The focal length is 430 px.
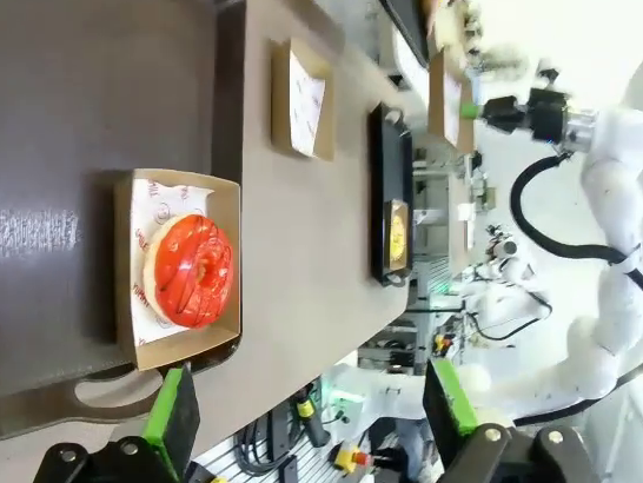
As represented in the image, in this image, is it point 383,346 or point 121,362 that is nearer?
point 121,362

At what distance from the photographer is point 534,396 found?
69.4cm

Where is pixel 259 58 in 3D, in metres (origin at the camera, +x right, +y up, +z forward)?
(-0.074, 0.221, 0.479)

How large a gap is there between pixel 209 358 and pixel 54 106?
24.6cm

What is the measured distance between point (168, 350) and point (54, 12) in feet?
0.899

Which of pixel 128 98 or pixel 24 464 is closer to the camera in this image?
pixel 24 464

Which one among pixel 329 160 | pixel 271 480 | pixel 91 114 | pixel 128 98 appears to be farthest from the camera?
pixel 271 480

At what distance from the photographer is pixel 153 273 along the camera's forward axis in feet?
0.984

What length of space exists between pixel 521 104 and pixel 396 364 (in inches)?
93.65

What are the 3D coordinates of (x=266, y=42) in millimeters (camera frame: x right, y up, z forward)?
(-68, 249, 493)

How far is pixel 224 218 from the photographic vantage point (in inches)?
15.16

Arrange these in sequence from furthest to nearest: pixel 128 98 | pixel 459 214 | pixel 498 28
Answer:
pixel 498 28 > pixel 459 214 > pixel 128 98

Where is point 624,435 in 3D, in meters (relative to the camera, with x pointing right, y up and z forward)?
(2.781, -1.772, 2.891)

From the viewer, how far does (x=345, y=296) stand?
735 millimetres

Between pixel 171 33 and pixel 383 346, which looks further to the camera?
pixel 383 346

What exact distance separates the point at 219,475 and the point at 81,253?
525mm

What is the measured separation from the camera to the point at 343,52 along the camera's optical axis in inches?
28.62

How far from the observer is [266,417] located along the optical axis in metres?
0.753

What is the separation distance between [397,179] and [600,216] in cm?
53.4

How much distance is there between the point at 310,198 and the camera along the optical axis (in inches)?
23.82

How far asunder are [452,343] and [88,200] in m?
3.256

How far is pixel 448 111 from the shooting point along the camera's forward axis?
0.582 metres

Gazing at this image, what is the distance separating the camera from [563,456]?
0.263 feet
